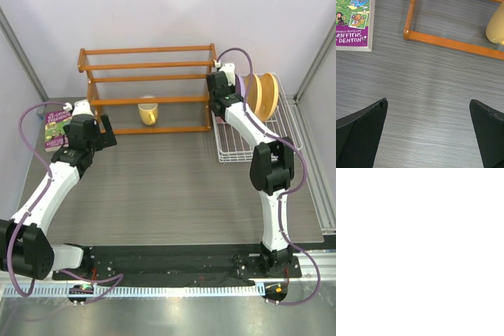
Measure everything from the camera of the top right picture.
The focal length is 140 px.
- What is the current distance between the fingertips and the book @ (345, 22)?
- 30 cm.
